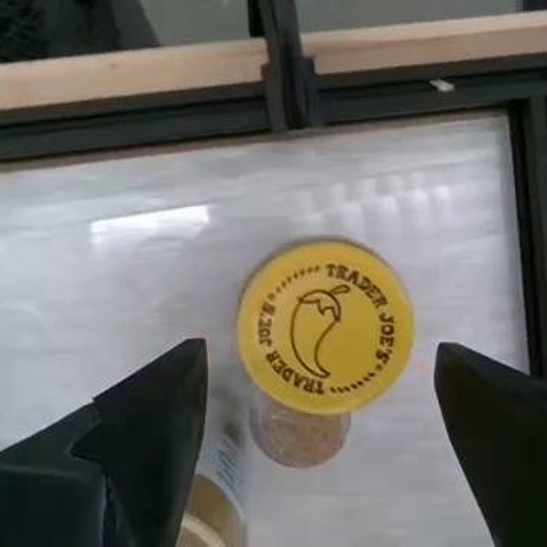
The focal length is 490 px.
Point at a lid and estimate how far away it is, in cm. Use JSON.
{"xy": [324, 309], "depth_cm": 13.3}
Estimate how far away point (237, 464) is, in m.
0.197
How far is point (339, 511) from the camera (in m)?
0.247
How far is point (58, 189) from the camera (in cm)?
23.2
